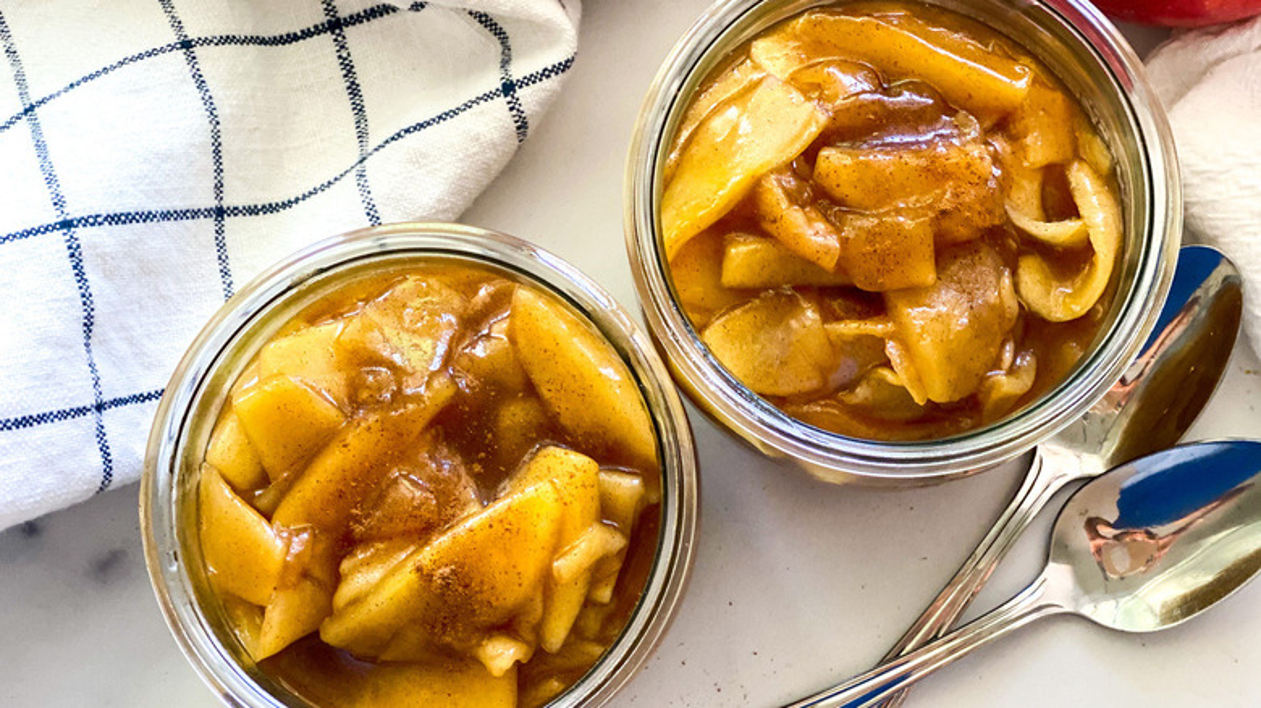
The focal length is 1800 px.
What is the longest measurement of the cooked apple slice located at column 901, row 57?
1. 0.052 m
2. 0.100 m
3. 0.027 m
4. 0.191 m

1

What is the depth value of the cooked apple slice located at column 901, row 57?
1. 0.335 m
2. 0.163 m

1

